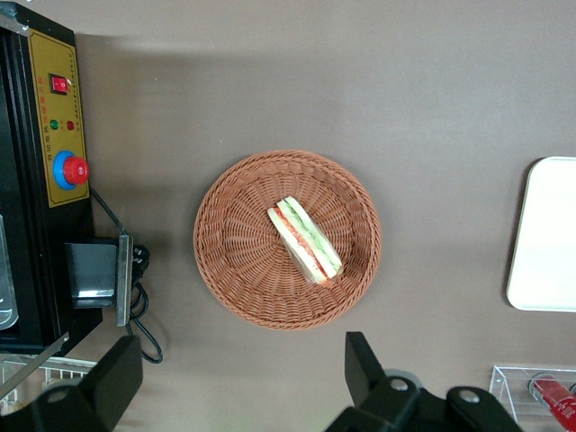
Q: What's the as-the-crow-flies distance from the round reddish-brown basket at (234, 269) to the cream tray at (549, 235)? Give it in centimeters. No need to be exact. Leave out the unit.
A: 53
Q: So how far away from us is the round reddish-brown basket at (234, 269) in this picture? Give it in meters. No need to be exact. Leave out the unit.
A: 0.60
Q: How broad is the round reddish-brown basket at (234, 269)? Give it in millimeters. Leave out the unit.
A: 292
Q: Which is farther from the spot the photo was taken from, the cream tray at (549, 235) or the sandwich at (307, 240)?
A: cream tray
